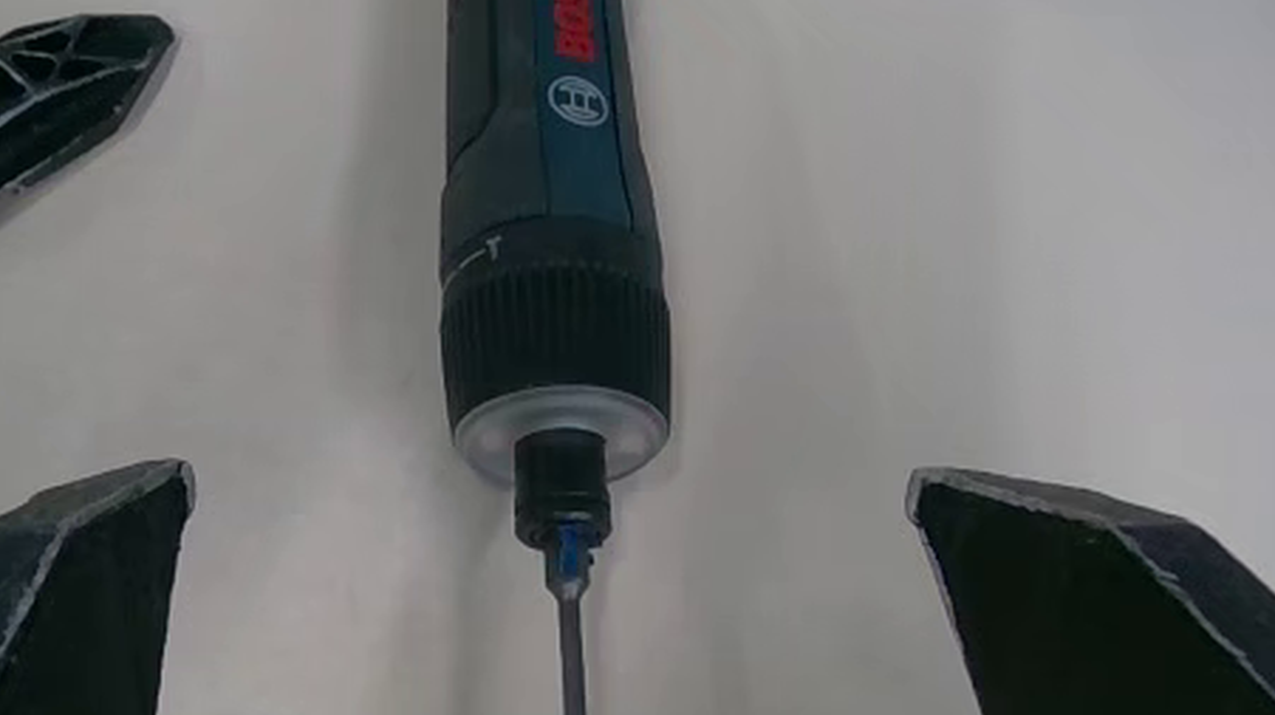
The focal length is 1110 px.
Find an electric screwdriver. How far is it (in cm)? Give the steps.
Position in the image: (555, 154)
Endpoints: (445, 392), (671, 392)
Apparent size = 671 - 445 = 226 px
True size ≈ 3.3 cm
Depth = focal length * true size / apparent size = 1110 * 3.3 / 226 = 16.2 cm
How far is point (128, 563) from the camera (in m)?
0.085
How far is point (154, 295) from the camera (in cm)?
18.2
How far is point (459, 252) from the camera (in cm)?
17.1
